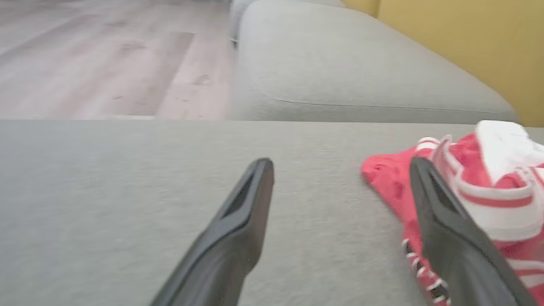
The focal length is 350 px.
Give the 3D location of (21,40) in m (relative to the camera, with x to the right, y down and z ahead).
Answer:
(-1.181, -0.540, 1.838)

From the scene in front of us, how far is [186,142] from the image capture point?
1.124 ft

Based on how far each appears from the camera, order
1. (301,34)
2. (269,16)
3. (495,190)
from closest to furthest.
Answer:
(495,190) → (301,34) → (269,16)

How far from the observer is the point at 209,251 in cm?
7.6

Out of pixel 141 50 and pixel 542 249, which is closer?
pixel 542 249

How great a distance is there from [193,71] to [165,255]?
4.932ft

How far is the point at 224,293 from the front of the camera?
7.1cm

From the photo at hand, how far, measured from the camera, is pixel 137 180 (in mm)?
283

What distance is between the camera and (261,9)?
47.27 inches

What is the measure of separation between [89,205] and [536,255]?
0.27 m

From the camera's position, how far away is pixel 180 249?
0.22 meters

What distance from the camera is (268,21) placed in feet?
3.29

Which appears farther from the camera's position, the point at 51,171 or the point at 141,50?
the point at 141,50

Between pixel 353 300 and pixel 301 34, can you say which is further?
pixel 301 34

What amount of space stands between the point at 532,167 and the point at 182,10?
3.02 metres

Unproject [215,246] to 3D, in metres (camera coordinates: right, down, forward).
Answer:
(-0.011, 0.020, 0.077)

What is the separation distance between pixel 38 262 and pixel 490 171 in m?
0.26

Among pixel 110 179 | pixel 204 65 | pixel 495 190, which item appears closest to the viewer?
pixel 495 190

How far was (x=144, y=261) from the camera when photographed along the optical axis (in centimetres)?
21.4

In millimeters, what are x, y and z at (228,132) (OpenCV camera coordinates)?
(-43, -22, 369)

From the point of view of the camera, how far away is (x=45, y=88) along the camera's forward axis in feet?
4.46

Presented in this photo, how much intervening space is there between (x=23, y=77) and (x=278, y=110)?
1.28 m

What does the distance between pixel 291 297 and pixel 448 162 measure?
0.377 feet
